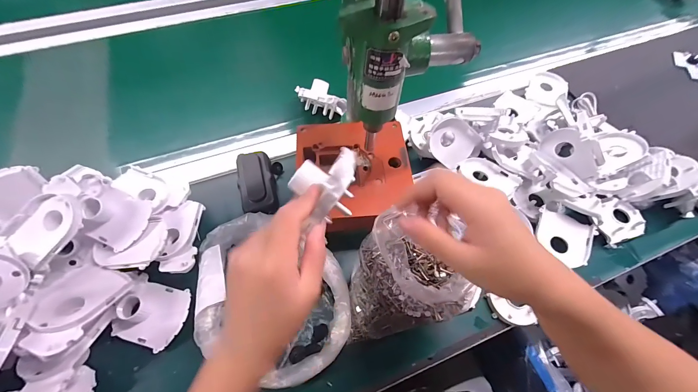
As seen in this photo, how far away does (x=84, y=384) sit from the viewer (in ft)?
1.000

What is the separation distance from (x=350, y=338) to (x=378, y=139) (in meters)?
0.258

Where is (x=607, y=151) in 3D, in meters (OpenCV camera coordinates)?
(0.396, -0.068, 0.456)

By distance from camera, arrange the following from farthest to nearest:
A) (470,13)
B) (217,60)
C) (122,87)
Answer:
(470,13) → (217,60) → (122,87)

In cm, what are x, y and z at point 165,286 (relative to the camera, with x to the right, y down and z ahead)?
(-22.9, 11.4, 37.1)

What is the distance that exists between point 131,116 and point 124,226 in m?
0.265

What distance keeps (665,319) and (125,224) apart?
93.0 centimetres

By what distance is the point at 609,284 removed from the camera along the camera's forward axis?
67.1 centimetres

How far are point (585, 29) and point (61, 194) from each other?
83.14 inches

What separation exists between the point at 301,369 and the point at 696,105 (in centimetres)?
88.6

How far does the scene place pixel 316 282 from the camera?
22.3 centimetres

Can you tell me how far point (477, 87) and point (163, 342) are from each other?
25.43 inches

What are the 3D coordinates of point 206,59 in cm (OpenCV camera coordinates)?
(-30.6, -29.4, 63.9)

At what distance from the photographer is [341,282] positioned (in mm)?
342

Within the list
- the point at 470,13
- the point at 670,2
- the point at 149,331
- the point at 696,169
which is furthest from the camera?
the point at 470,13

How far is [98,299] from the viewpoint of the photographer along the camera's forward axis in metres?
0.324

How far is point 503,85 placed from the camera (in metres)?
0.568

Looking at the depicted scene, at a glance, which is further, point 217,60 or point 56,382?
point 217,60

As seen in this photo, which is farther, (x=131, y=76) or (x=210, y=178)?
(x=131, y=76)

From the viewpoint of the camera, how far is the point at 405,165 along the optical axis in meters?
0.394

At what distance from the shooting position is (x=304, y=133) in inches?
16.43

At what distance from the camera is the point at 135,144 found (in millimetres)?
528

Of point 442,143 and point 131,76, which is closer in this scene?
point 442,143
